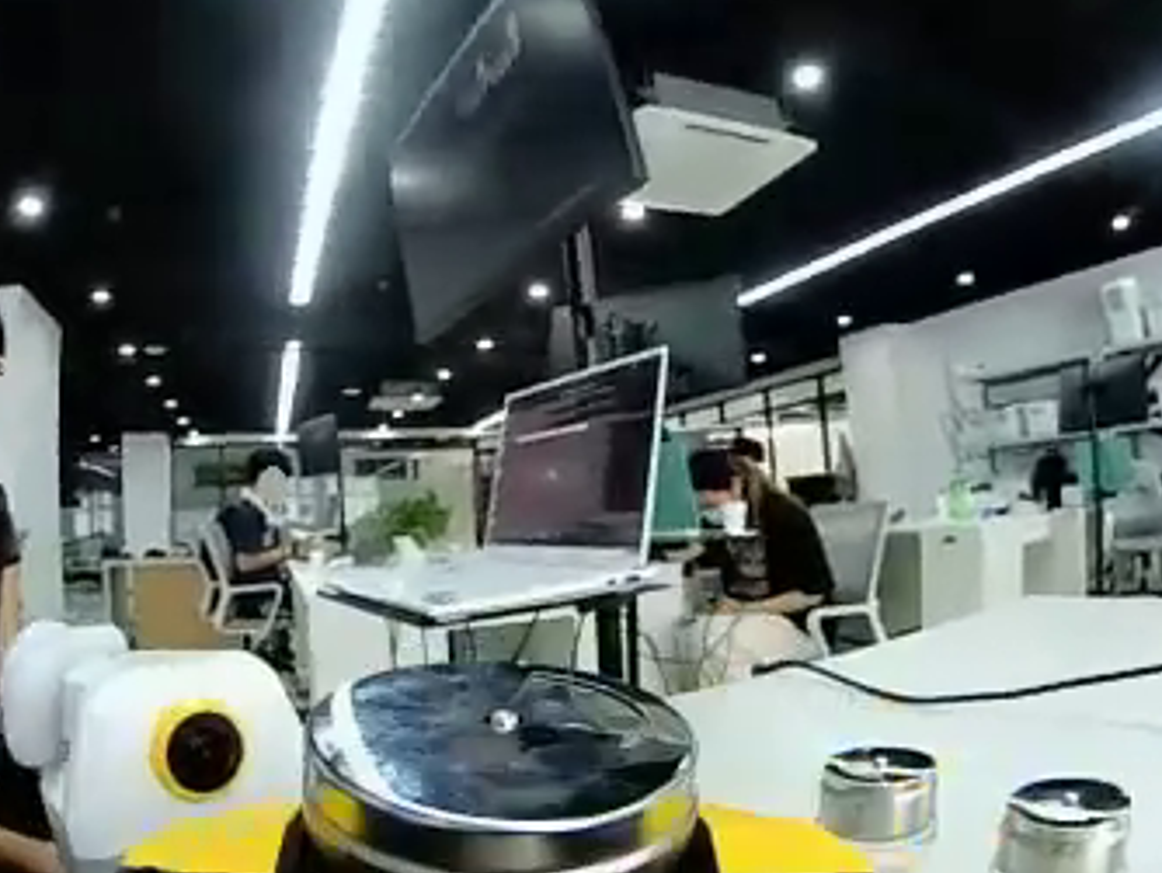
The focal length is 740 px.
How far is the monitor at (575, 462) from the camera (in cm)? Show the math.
Actual size ≈ 20.8 cm
Opposite edges: (568, 544), (583, 374)
Apparent size = √((583 - 568)² + (544 - 374)²) = 171 px
Distance = focal length × actual size / apparent size = 740 × 20.8 / 171 = 90.0 cm
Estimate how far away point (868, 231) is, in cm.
386.1
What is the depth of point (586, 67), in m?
0.647
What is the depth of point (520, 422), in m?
1.009
